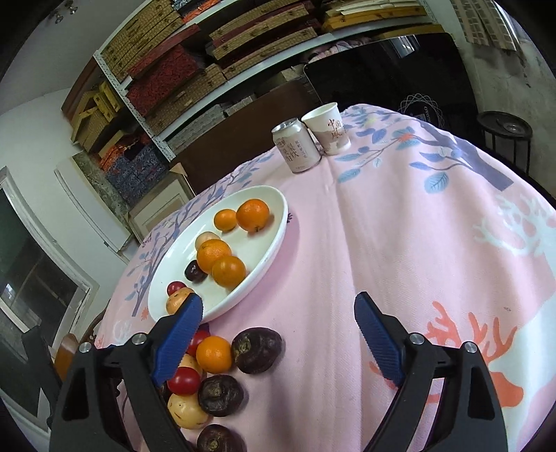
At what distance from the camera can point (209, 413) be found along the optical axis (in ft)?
0.410

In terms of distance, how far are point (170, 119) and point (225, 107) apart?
326mm

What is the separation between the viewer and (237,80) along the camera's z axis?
87.9cm

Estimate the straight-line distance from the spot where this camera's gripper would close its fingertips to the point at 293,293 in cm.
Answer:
7.7

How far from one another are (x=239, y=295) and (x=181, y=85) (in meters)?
1.161

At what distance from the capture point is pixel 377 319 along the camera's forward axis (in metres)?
0.085

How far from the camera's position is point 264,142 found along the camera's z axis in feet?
3.493

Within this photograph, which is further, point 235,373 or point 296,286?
point 296,286

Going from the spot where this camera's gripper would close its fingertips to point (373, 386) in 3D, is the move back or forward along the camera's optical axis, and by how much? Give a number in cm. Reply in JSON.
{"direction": "back", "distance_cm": 2.6}

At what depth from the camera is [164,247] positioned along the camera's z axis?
0.478 metres

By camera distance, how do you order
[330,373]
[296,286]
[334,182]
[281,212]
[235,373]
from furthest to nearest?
[334,182] → [281,212] → [296,286] → [235,373] → [330,373]

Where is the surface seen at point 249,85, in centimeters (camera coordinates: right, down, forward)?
(-17.2, -87.9, 100.0)

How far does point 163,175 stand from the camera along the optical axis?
49.51 inches

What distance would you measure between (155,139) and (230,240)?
3.814ft

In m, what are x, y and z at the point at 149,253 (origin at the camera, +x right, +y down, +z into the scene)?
(-0.381, 0.048, 0.544)

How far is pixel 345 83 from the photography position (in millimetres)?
781

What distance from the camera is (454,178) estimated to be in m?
0.167

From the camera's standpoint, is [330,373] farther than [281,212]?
No

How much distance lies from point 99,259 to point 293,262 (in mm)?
1491

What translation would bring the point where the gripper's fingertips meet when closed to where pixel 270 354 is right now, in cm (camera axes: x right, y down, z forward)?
(-0.8, 5.6, 2.2)

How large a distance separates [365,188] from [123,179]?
1.670 meters

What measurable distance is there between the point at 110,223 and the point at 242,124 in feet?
3.837

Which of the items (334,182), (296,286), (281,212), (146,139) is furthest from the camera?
(146,139)

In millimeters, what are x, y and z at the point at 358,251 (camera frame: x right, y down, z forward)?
(74, 14, 191)

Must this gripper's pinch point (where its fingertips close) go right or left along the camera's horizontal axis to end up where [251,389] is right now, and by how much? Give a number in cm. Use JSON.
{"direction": "left", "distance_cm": 2.5}

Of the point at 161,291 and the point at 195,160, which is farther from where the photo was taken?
the point at 195,160

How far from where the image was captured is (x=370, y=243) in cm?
18.6
